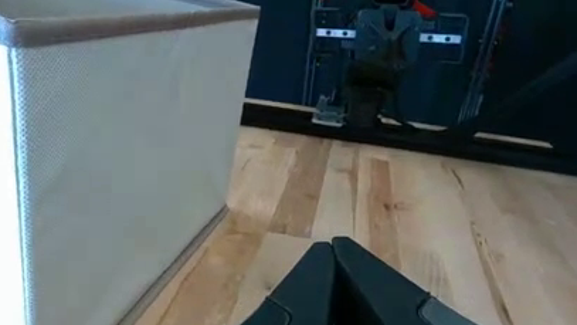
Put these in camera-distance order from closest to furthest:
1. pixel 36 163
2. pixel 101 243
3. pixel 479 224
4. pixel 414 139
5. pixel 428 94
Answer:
pixel 36 163 < pixel 101 243 < pixel 479 224 < pixel 414 139 < pixel 428 94

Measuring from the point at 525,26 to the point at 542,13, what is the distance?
50mm

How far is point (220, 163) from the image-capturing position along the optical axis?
43.9 cm

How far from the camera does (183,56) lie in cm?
29.9

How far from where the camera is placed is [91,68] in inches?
8.49

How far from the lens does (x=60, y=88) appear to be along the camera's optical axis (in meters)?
0.20

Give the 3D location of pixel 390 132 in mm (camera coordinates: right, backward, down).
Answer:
(168, -756, -48)

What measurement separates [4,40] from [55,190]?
0.237ft

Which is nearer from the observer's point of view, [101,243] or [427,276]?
[101,243]

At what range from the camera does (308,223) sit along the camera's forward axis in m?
0.48

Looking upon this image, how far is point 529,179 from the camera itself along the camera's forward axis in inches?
26.49

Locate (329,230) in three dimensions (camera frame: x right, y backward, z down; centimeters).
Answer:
(4.3, -47.2, 7.1)

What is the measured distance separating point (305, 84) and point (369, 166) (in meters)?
0.80

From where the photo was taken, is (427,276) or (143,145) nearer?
(143,145)

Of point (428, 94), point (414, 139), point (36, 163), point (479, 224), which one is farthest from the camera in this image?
point (428, 94)

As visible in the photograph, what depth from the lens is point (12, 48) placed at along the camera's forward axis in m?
0.17

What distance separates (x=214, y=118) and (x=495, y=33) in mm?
1142

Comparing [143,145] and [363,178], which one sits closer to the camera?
[143,145]

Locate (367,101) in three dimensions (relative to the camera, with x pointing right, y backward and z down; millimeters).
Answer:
(127, -732, -96)

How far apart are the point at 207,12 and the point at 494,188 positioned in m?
0.48

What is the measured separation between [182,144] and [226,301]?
126mm

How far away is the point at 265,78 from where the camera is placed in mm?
1451

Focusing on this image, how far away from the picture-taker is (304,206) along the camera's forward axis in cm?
51.5
